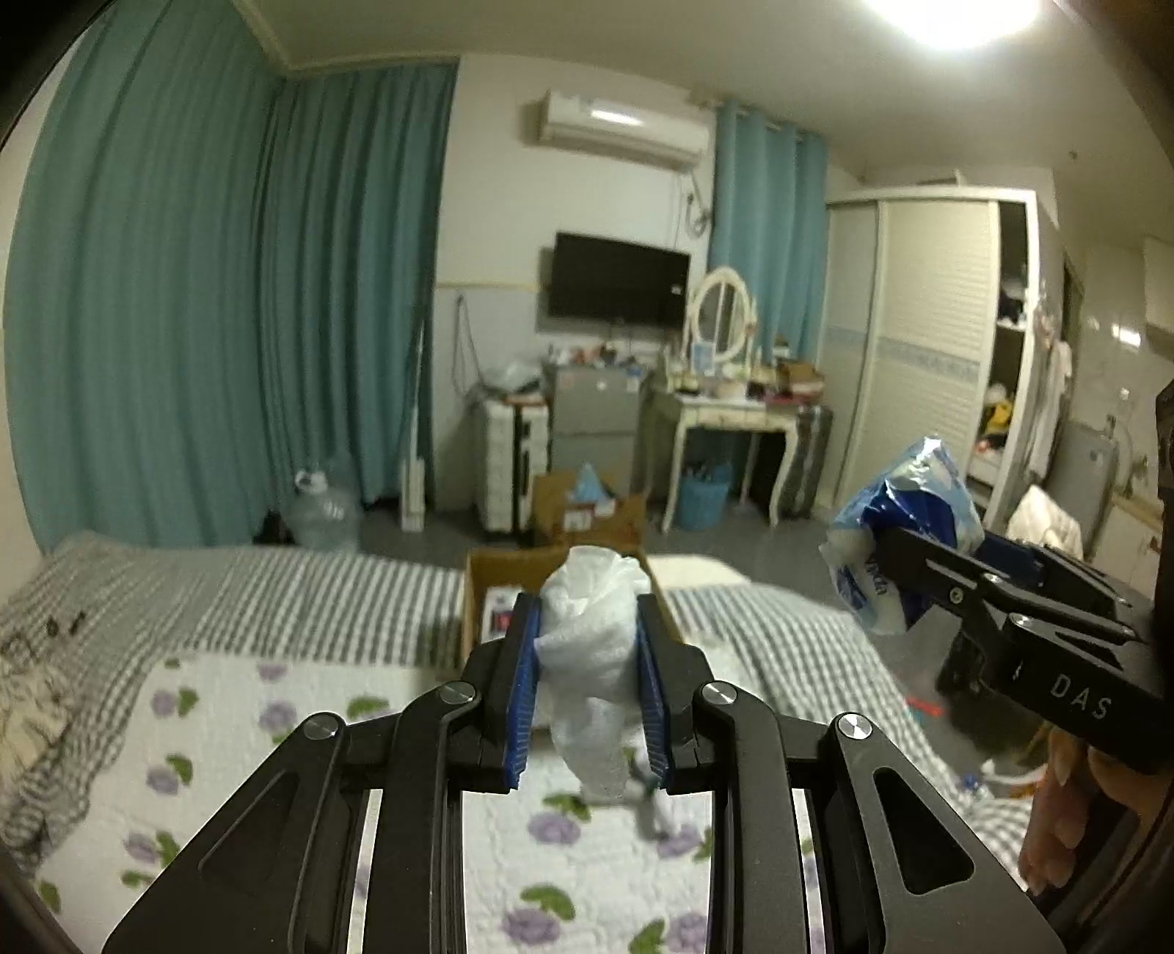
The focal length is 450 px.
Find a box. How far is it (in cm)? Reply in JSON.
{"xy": [560, 521], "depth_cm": 173.1}
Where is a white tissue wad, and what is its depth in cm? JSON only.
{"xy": [585, 643], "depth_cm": 10.1}
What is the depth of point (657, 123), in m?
1.676
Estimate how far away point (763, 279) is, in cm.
225.4
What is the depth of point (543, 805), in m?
0.361
